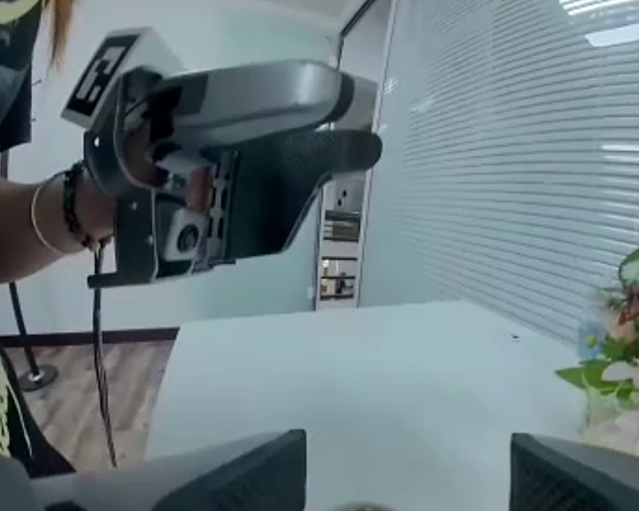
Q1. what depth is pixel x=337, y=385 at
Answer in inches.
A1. 11.3 inches

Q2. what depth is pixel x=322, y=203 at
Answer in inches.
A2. 82.6 inches

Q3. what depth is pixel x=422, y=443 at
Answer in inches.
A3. 7.6 inches

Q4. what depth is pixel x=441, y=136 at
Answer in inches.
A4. 30.9 inches

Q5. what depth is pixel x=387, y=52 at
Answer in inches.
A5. 44.7 inches

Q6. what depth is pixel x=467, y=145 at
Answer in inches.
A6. 26.6 inches

